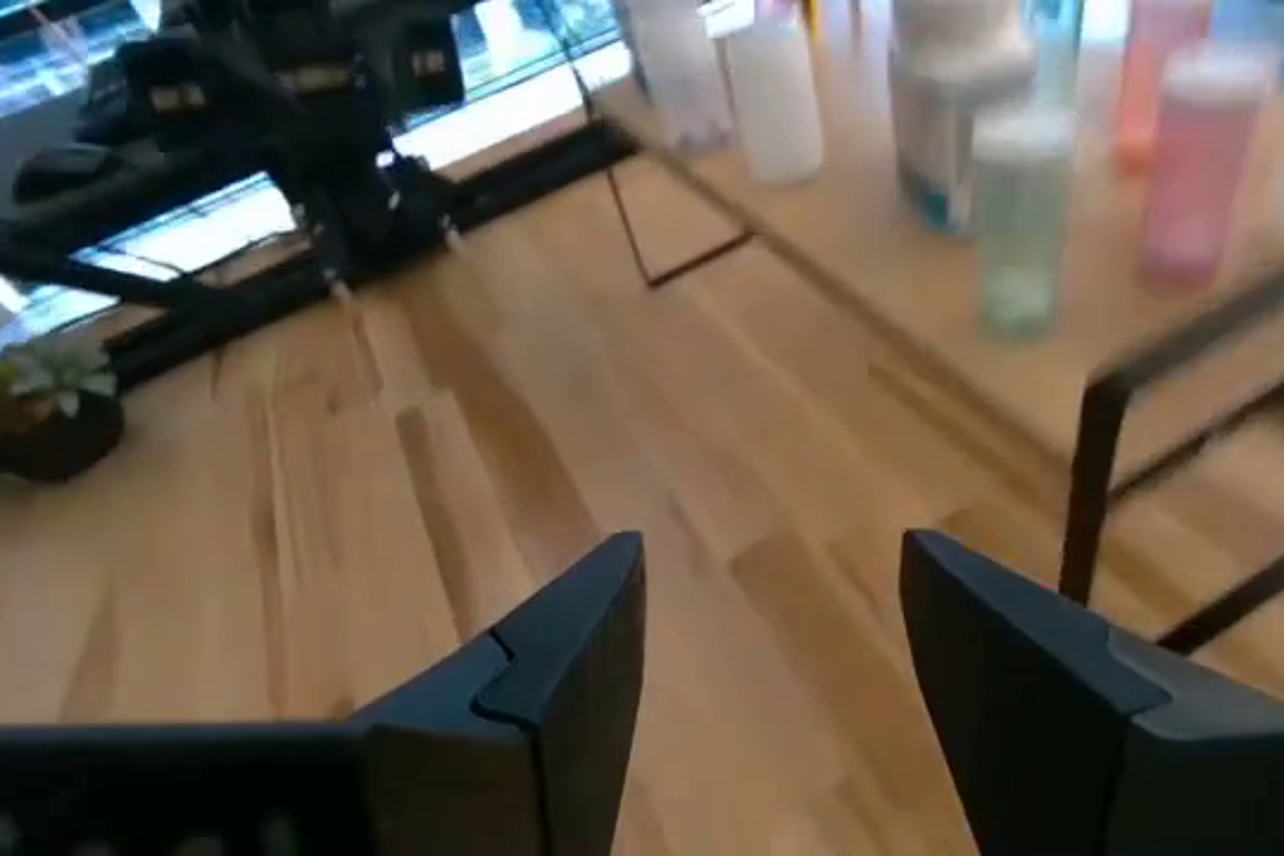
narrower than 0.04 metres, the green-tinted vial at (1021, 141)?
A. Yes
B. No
A
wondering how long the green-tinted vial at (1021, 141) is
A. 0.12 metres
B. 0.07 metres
B
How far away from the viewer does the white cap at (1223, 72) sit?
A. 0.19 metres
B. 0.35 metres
A
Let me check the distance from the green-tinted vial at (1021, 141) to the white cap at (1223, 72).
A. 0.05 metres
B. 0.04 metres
A
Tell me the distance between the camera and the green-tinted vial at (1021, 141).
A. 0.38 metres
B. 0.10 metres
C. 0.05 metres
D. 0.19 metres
D
